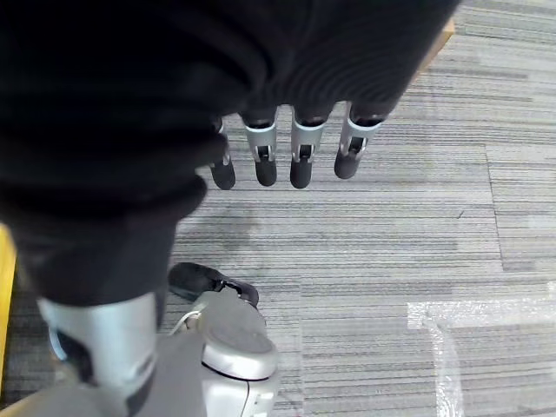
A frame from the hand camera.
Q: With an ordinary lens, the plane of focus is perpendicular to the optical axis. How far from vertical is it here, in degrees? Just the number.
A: 76
